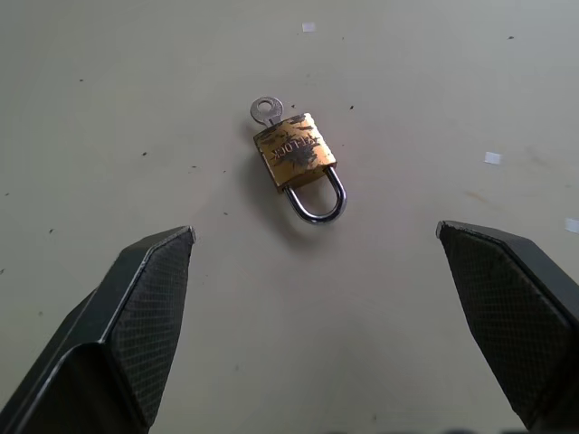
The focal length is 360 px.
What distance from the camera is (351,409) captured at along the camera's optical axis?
0.089 m

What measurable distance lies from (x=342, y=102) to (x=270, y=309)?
3.57 inches

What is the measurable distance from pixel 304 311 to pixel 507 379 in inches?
2.30

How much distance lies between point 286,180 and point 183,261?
0.053 meters

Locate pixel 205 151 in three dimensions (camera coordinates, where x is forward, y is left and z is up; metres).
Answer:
(0.149, 0.033, 0.027)

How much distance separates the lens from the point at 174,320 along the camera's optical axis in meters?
0.083

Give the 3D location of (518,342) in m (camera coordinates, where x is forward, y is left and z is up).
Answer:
(0.068, -0.045, -0.024)

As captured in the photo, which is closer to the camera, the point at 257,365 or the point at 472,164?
the point at 257,365

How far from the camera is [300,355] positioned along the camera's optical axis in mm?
105

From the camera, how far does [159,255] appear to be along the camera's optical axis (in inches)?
3.08

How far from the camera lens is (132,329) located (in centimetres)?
6.4

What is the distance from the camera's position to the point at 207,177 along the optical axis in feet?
0.475

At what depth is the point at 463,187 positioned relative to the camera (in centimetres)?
13.4

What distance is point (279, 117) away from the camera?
0.150m

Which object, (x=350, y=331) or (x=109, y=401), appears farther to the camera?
(x=350, y=331)

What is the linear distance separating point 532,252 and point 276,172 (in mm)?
85

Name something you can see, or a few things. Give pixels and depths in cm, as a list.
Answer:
- brass padlock [297, 157]: 13.3 cm
- small silver key [267, 109]: 15.2 cm

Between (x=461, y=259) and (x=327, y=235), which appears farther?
(x=327, y=235)
